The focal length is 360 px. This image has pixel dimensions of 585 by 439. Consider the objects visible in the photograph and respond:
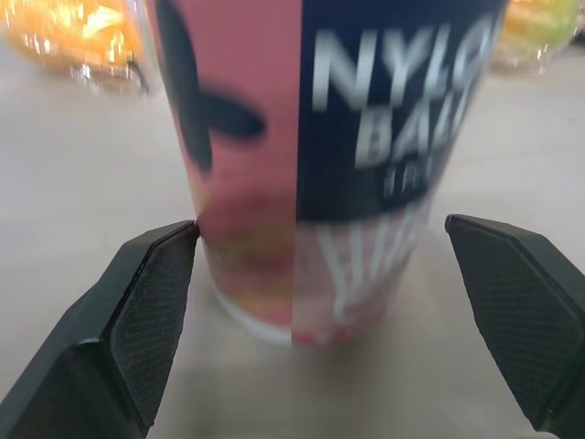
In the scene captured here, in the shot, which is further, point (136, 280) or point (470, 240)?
point (470, 240)

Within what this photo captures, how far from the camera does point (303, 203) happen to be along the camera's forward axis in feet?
0.23

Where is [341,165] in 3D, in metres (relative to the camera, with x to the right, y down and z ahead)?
(0.008, -0.009, 0.063)

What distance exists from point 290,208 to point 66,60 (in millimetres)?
218

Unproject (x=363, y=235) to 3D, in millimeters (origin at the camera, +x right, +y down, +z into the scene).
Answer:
(15, 4, 76)

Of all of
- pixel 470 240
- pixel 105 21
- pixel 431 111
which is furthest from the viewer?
pixel 105 21

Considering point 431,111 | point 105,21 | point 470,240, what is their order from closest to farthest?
1. point 431,111
2. point 470,240
3. point 105,21

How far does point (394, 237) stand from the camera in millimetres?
82

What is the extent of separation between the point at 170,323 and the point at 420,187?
0.201ft

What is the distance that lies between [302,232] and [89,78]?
8.65 inches

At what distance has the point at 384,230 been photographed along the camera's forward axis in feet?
0.26

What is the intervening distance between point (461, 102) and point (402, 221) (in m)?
0.03

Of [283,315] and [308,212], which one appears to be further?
[283,315]

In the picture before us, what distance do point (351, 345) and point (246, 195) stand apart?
0.06 m

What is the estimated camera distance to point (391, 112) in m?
0.06

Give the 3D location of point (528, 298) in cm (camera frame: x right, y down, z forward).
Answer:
(4.4, 1.5, 6.7)

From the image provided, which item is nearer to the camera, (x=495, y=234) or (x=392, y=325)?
(x=495, y=234)

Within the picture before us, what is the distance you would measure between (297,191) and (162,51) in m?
0.04

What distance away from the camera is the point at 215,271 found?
0.10 m

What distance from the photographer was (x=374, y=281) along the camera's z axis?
8.9cm

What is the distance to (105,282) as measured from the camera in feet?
0.21

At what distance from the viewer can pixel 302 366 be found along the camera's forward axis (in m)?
0.10

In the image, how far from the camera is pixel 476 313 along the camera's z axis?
0.09m
